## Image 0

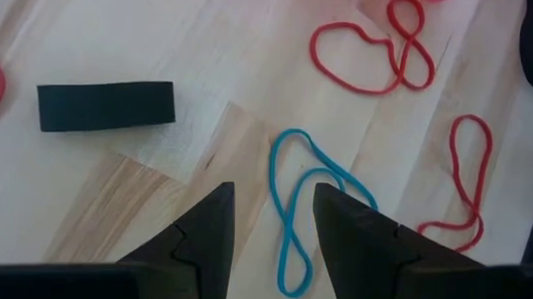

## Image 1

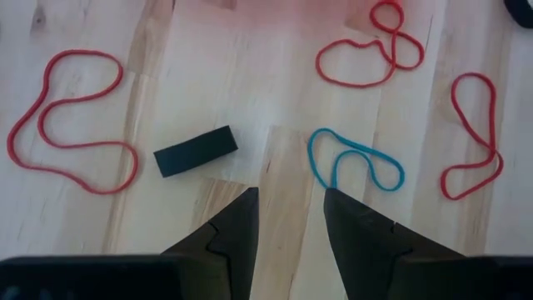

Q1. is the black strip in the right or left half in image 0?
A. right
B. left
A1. B. left

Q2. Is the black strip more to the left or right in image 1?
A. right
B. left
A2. B. left

